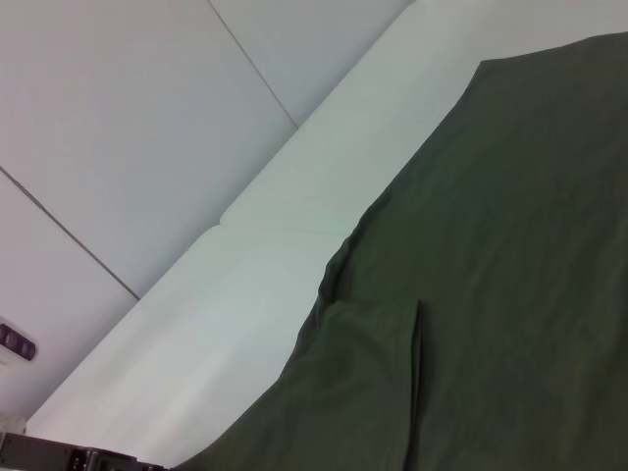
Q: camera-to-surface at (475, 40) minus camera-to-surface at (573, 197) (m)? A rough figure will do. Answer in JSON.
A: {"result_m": 0.35}
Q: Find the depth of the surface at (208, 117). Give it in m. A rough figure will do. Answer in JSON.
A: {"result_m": 0.91}
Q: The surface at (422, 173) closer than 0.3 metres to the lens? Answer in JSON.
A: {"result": false}
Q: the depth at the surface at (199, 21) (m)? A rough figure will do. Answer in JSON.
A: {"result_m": 0.89}
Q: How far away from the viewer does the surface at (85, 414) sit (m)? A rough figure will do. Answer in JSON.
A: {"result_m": 0.70}
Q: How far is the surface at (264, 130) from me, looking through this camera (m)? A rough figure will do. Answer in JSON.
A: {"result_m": 0.98}
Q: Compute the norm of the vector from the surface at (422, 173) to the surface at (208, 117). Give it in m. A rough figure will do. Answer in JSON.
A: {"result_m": 0.40}
